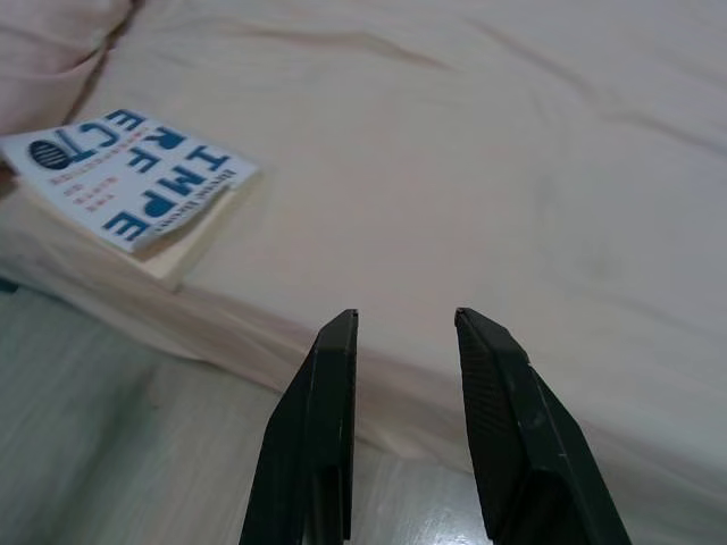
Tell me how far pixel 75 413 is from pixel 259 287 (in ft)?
2.248

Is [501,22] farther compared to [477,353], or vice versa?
[501,22]

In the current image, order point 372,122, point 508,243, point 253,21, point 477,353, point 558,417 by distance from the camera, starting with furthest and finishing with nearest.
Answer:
point 253,21, point 372,122, point 508,243, point 477,353, point 558,417

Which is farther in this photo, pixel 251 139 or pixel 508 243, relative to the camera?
pixel 251 139

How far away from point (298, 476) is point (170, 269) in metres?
0.326

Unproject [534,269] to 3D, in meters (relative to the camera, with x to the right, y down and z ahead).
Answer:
(0.117, 0.003, 0.310)

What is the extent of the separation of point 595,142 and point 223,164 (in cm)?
30.8

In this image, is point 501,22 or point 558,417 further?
point 501,22

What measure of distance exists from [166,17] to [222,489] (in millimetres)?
645

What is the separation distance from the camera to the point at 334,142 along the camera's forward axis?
391mm

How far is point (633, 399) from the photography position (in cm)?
26.6

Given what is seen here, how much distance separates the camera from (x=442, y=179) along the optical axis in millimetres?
357

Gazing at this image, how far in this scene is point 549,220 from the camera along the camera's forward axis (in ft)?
1.069

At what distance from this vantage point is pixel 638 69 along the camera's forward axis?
390 mm

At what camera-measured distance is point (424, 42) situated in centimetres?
43.4

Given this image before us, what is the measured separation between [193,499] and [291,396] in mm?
739

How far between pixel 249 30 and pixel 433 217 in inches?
12.12

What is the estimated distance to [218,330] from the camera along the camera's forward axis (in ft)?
1.285

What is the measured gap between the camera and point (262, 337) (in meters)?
0.367

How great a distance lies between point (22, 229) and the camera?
1.378 ft

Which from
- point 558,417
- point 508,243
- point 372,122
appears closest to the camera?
point 558,417

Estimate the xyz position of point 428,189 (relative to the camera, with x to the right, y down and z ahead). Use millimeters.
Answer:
(51, -60, 355)

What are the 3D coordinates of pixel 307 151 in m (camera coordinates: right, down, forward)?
(-0.048, -0.098, 0.390)
